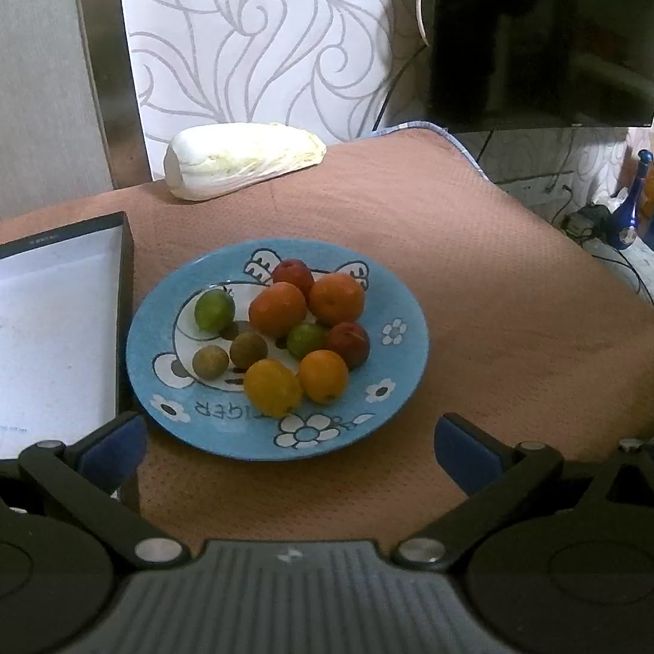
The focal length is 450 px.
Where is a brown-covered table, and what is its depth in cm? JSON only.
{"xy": [502, 273], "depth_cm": 38.3}
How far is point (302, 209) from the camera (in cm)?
47.3
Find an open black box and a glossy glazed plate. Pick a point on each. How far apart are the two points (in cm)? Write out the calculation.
Open black box: at (23, 345), depth ~ 33.4 cm
Glossy glazed plate: at (402, 357), depth ~ 28.8 cm
Offset in the image plane ~ 30.3 cm
Depth offset = 33.4 - 28.8 = 4.6 cm
Distance = sqrt(offset in the image plane**2 + depth offset**2) = sqrt(30.3**2 + 4.6**2) = 30.6 cm
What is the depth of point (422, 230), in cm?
43.8
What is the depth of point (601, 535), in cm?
5.3
